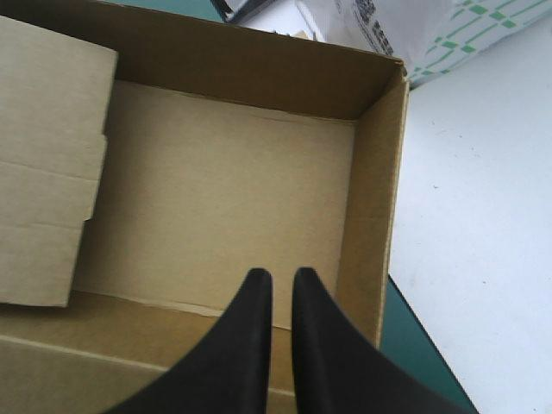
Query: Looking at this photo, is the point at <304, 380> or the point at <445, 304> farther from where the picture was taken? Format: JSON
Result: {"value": "point at <445, 304>"}
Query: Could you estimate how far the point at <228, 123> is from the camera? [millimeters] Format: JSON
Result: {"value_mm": 335}
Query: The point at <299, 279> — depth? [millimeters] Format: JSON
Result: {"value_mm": 109}
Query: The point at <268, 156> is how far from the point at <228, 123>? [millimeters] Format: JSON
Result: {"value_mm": 42}
